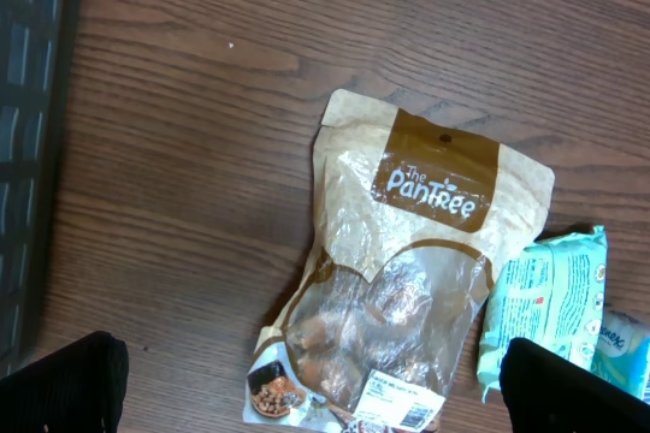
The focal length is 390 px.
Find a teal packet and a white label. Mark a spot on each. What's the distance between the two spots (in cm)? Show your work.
Teal packet: pixel (547, 295), depth ≈ 25.4 cm
White label: pixel (397, 404), depth ≈ 24.9 cm
Difference in the image plane ≈ 12.1 cm
Depth difference = 25.4 − 24.9 = 0.5 cm
Straight-line distance = √(difference in the image plane² + depth difference²) = √(12.1² + 0.5²) = 12.1 cm
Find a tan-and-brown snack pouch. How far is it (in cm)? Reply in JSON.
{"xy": [432, 197], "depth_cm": 23.3}
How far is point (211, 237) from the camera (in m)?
0.27
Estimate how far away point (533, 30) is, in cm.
25.4
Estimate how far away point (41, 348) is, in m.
0.27
